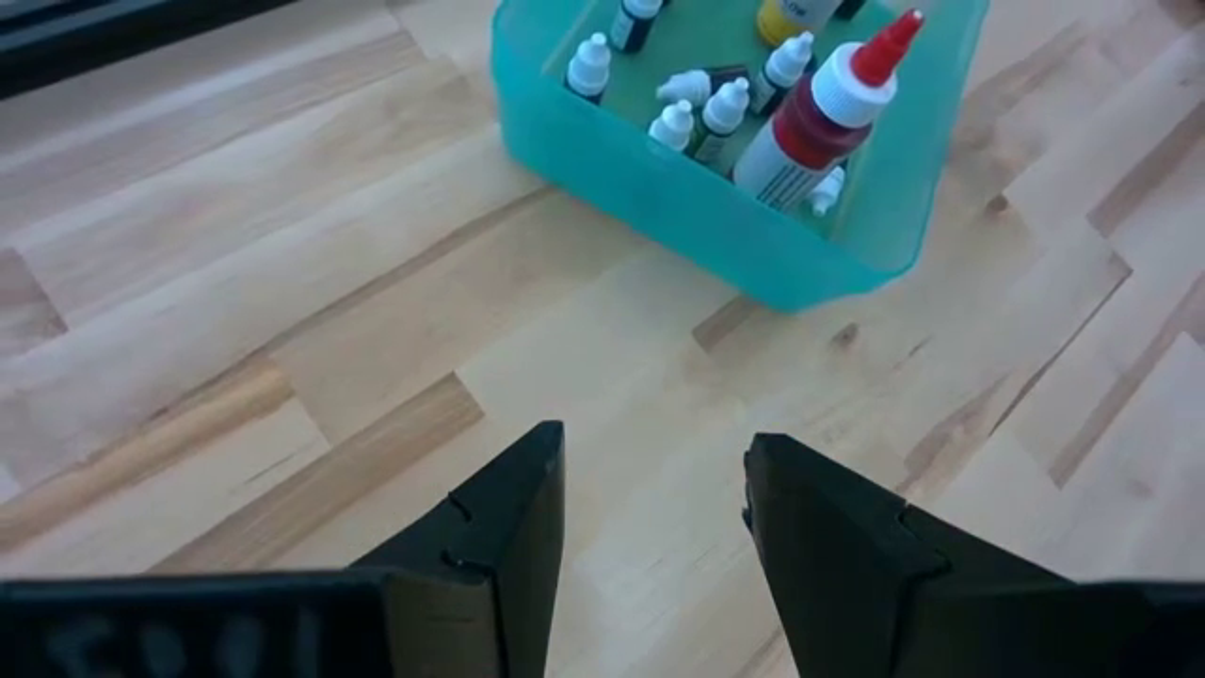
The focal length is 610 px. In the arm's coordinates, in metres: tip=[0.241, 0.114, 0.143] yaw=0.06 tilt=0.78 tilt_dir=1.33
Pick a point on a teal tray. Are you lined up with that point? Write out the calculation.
Teal tray: at (801, 260)
Where the gripper would land if lowered straight down: (532, 529)
Error right in the picture ~ 0.093 m
Error up in the picture ~ 0.100 m
Picture right, in the arm's axes = (cos(yaw), sin(yaw)) = (cos(0.06), sin(0.06)) = (0.998, 0.060)
Picture up, in the arm's axes = (-sin(yaw), cos(yaw)) = (-0.060, 0.998)
Move = error right * picture right + error up * picture up = 0.093 * (0.998, 0.060) + 0.100 * (-0.060, 0.998) = (0.087, 0.105) m
Goal = tip + move = (0.241, 0.114) + (0.087, 0.105) = (0.328, 0.219) m
Distance to move = sqrt(0.087**2 + 0.105**2) = 0.136 m
Lined up (within 0.02 m)? 0.136 >= 0.02, so no
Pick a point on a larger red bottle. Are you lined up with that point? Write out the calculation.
Larger red bottle: at (818, 129)
Where the gripper would land if lowered straight down: (532, 529)
Error right in the picture ~ 0.086 m
Error up in the picture ~ 0.139 m
Picture right, in the arm's axes = (cos(yaw), sin(yaw)) = (cos(0.06), sin(0.06)) = (0.998, 0.060)
Picture up, in the arm's axes = (-sin(yaw), cos(yaw)) = (-0.060, 0.998)
Move = error right * picture right + error up * picture up = 0.086 * (0.998, 0.060) + 0.139 * (-0.060, 0.998) = (0.077, 0.144) m
Goal = tip + move = (0.241, 0.114) + (0.077, 0.144) = (0.318, 0.258) m
Distance to move = sqrt(0.077**2 + 0.144**2) = 0.163 m
Lined up (within 0.02 m)? 0.163 >= 0.02, so no
